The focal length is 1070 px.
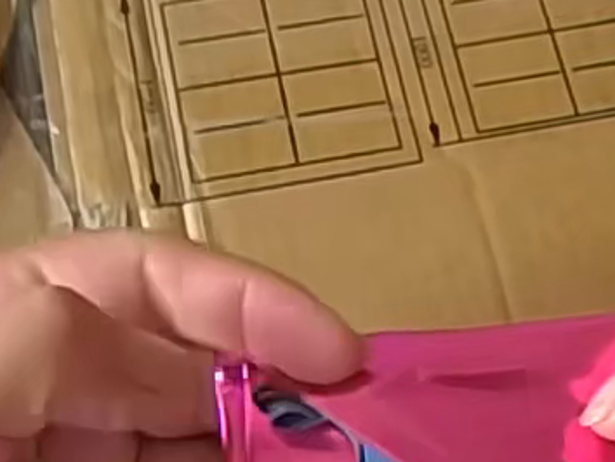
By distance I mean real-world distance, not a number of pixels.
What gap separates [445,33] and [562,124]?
47 millimetres

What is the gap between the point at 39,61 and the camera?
332mm

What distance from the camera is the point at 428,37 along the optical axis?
341 millimetres

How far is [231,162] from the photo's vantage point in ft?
1.061

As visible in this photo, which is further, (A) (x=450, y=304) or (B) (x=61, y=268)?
(A) (x=450, y=304)

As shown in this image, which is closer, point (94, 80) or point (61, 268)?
point (61, 268)

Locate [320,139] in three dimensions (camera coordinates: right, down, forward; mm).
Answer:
(4, -28, 328)

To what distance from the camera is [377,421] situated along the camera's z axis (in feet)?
0.633

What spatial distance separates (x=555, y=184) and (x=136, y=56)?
0.136 m

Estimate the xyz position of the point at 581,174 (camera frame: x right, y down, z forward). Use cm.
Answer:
(8.4, -1.7, 33.0)

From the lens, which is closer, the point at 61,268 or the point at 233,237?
the point at 61,268

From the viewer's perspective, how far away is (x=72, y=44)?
333 millimetres

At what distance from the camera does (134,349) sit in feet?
0.581

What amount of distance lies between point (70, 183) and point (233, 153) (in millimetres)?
50

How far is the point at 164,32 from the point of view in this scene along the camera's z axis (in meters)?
0.336

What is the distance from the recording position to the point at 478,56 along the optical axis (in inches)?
13.39

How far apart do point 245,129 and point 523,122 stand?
8.7 centimetres

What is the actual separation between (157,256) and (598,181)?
6.86 inches

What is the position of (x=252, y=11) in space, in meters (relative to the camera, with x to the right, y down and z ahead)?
(-0.018, -0.071, 0.340)

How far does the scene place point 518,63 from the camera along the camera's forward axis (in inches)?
13.39

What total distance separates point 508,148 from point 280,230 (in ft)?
0.248
